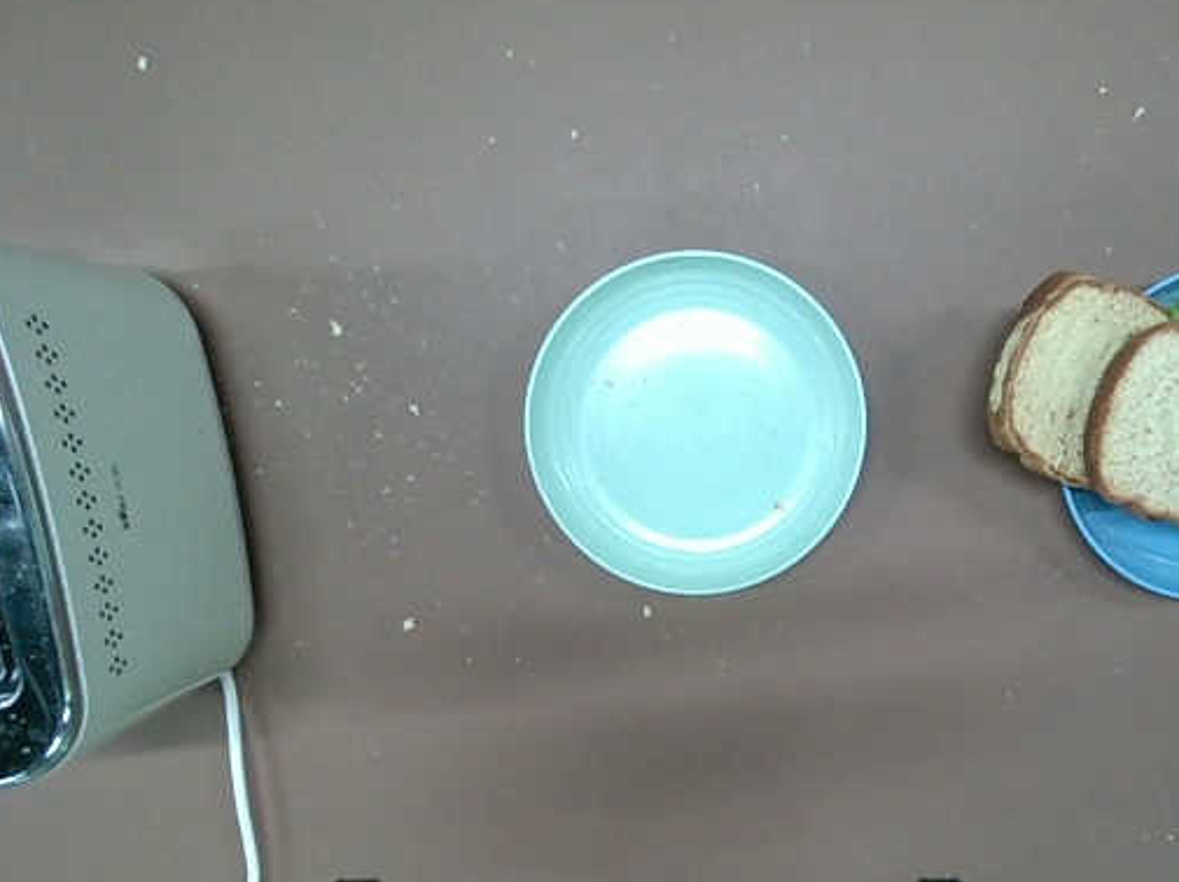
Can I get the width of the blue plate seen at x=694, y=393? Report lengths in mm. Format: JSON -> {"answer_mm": 197}
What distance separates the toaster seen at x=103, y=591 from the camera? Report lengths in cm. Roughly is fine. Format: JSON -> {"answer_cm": 41}
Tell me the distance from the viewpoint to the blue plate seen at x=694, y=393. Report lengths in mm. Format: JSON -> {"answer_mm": 539}
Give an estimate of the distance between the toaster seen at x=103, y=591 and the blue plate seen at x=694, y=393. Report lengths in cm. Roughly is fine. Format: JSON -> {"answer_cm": 32}
